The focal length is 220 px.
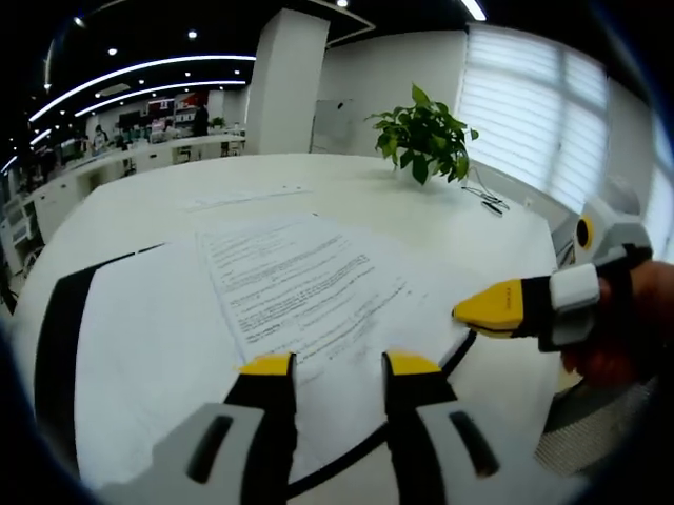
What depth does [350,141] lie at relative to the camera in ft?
9.760

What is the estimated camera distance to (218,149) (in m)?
3.796

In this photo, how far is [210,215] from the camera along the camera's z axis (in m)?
0.334

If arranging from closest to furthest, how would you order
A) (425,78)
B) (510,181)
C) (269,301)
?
1. (269,301)
2. (510,181)
3. (425,78)

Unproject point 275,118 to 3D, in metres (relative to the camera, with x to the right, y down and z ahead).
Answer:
(-0.777, -1.618, 2.246)

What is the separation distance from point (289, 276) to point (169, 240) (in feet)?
0.661

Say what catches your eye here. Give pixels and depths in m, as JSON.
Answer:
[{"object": "printed page", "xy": [296, 285], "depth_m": 0.209}]

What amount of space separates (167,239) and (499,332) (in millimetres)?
384

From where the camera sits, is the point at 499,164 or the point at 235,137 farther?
the point at 235,137

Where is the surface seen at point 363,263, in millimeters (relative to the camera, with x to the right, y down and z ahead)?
(28, 13, 257)

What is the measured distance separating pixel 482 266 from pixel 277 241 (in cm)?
32.4

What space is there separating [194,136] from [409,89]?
3.682 meters

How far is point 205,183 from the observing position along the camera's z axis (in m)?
0.486

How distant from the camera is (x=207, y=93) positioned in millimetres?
4297

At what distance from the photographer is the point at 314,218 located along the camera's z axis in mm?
349

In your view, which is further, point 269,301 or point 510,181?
point 510,181

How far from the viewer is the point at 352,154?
3014mm

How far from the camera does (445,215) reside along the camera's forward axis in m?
0.519
